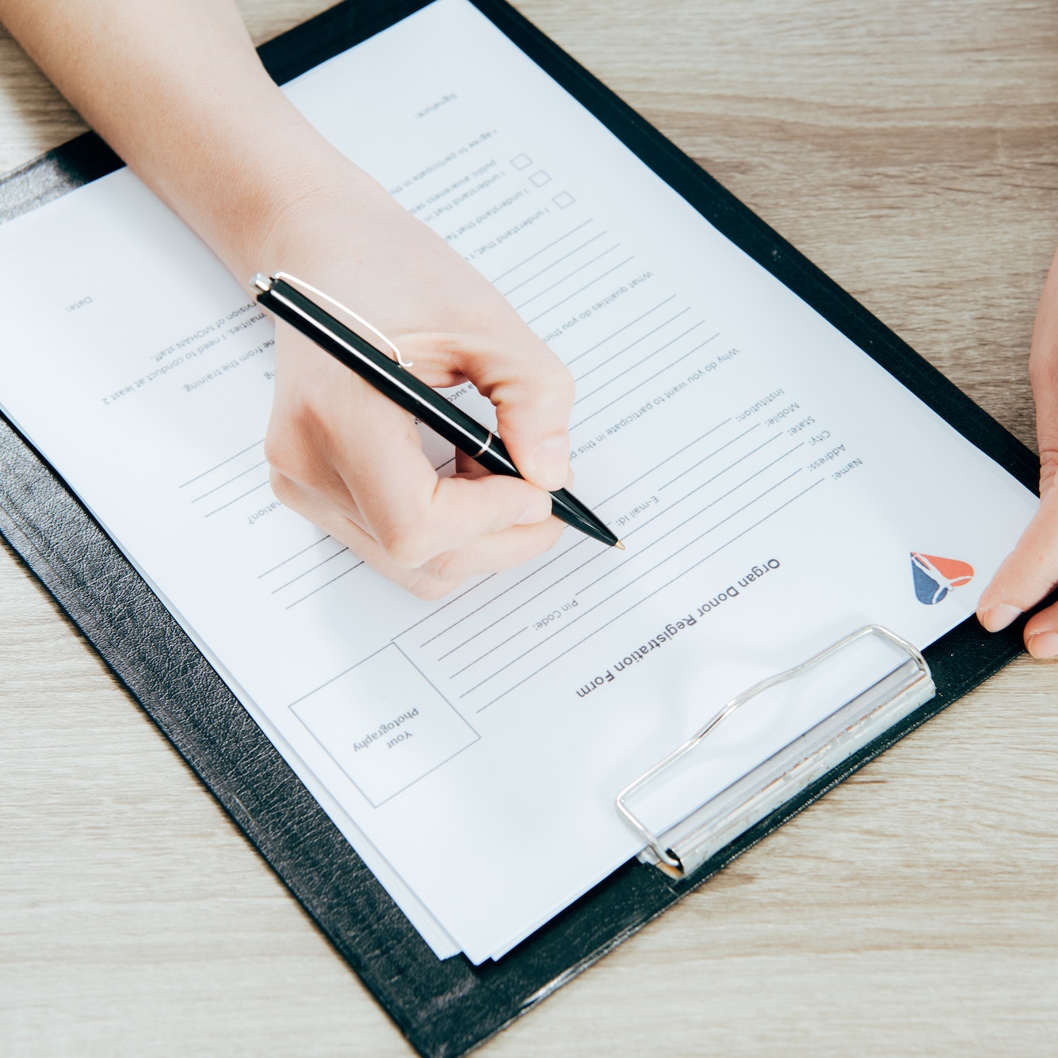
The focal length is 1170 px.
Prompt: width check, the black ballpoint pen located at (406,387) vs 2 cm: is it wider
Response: No.

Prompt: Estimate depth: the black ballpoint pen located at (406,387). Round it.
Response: About 33 cm.

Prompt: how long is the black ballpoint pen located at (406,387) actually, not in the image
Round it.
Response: About 13 cm.

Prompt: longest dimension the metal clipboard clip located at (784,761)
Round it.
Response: About 10 cm.

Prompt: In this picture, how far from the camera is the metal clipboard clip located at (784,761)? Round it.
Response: About 34 cm.

